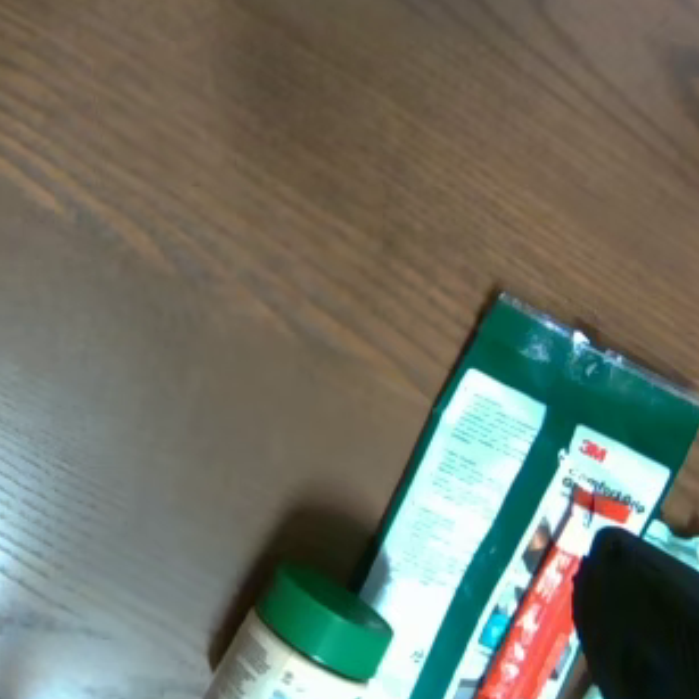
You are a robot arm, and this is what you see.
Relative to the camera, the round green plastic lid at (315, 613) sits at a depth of 34.1 cm.
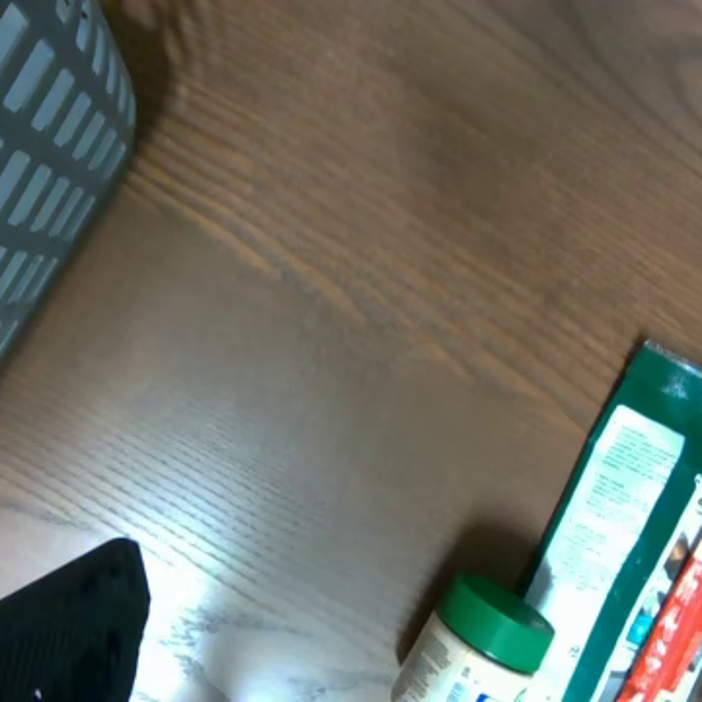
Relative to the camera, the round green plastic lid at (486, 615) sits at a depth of 34.1 cm.
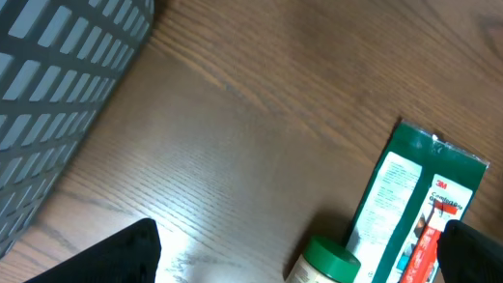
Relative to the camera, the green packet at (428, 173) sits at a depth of 40.6 cm.
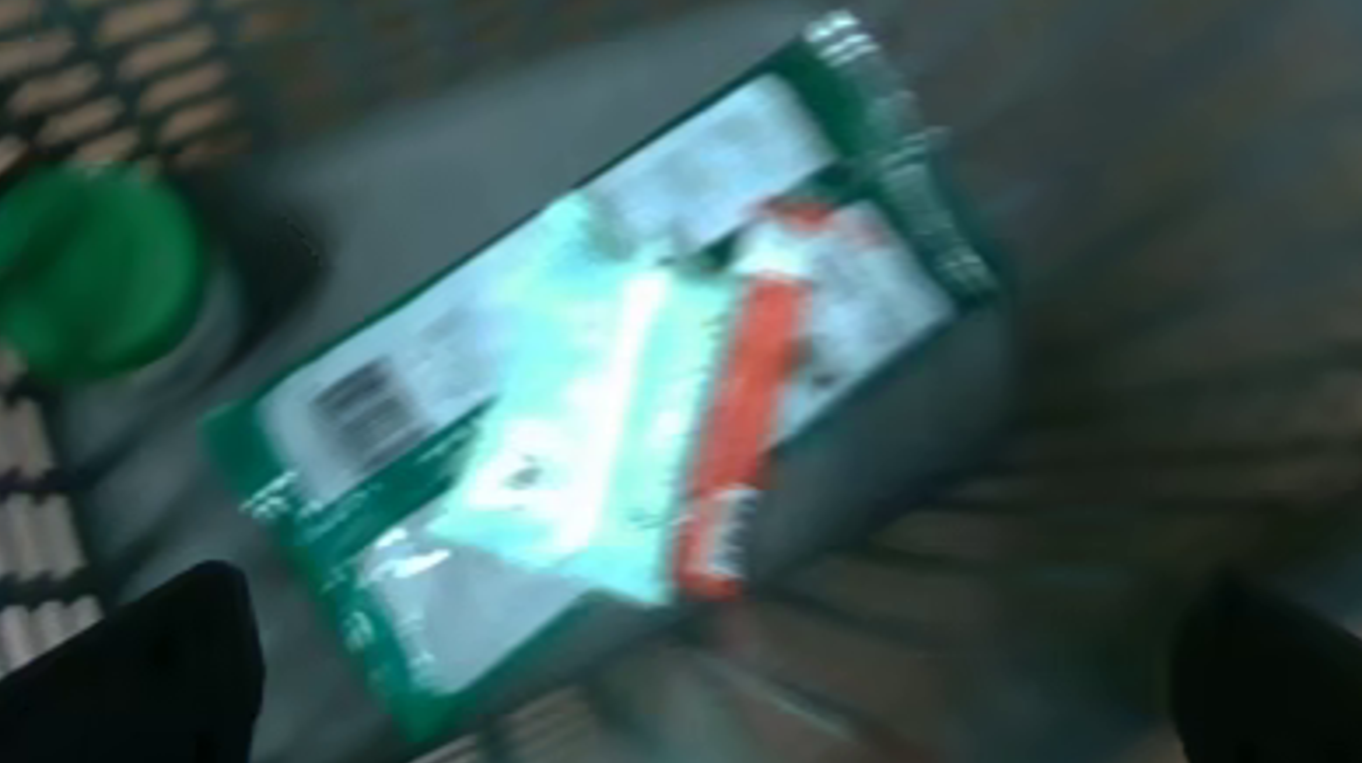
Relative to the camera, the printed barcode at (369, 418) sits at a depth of 41.8 cm.
